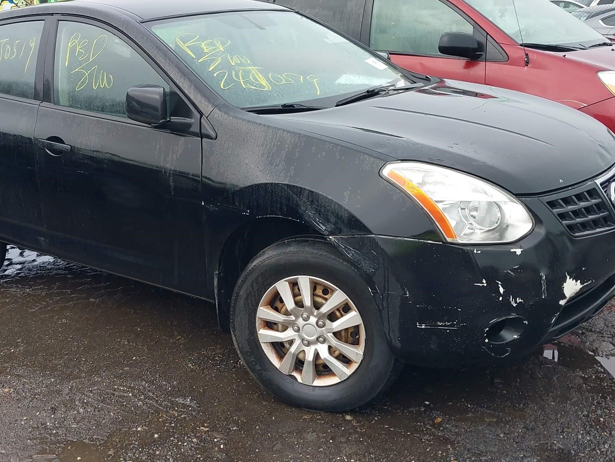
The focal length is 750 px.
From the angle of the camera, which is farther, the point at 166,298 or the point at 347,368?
the point at 166,298

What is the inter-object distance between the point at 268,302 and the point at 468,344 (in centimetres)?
84

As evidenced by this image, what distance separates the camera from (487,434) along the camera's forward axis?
304 cm

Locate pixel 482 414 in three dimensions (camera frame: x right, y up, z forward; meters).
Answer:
(0.72, -0.75, 3.18)

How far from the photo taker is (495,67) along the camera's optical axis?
5.68 m

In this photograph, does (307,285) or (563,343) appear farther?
(563,343)

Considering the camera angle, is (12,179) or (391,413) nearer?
(391,413)

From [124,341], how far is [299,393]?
1.23 meters

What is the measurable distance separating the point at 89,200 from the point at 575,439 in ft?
8.17

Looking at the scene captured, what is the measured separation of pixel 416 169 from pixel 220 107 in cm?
98

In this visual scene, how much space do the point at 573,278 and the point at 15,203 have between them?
3.00 metres

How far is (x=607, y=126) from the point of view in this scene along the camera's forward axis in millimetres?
5406

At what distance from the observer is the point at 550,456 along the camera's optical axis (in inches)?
113

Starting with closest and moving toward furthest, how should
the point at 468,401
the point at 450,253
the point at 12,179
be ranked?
the point at 450,253 → the point at 468,401 → the point at 12,179

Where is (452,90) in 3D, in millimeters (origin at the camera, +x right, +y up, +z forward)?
(773, 754, 4053)

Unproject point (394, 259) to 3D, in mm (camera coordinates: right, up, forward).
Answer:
(321, -104, 2840)

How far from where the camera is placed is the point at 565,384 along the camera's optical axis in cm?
339

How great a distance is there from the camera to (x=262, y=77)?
12.1 feet

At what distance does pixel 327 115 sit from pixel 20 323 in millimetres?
2268

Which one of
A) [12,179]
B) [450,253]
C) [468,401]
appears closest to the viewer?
[450,253]

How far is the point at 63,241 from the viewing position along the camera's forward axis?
4.06 meters

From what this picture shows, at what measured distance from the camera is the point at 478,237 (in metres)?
2.80

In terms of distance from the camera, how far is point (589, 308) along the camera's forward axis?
3.10 m
